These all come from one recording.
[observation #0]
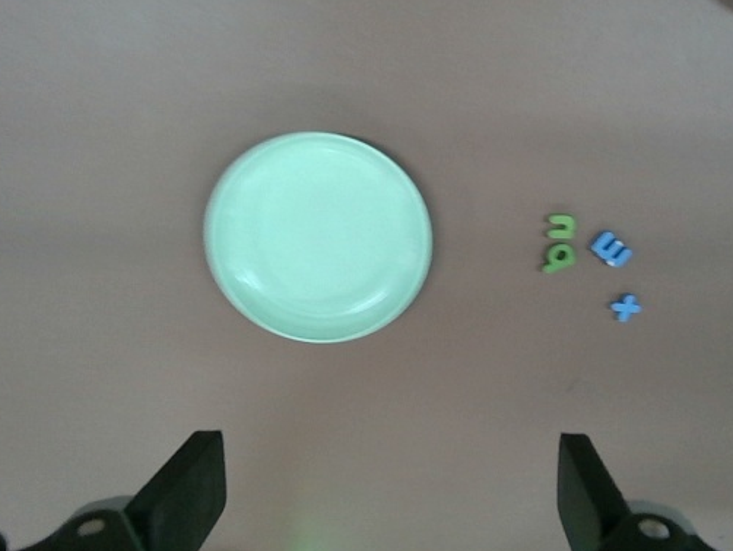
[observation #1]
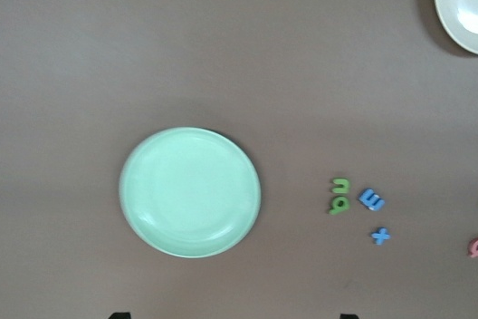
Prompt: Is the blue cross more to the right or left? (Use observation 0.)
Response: Right.

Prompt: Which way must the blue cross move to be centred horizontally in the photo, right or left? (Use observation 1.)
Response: Left.

